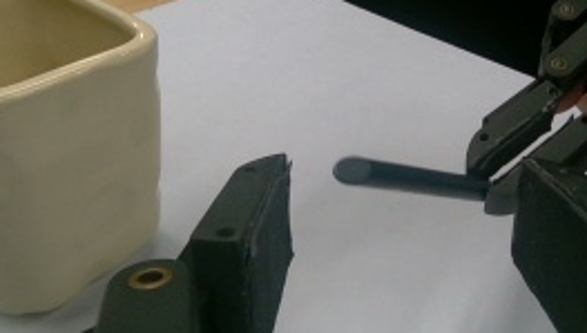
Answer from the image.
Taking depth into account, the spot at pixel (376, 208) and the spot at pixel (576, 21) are 17 centimetres apart.
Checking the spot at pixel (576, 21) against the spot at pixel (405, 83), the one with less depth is the spot at pixel (576, 21).
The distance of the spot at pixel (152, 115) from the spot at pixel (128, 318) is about 15 centimetres.
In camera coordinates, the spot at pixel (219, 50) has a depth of 42 centimetres.
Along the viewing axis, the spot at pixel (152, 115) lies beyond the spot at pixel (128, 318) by 14 centimetres.
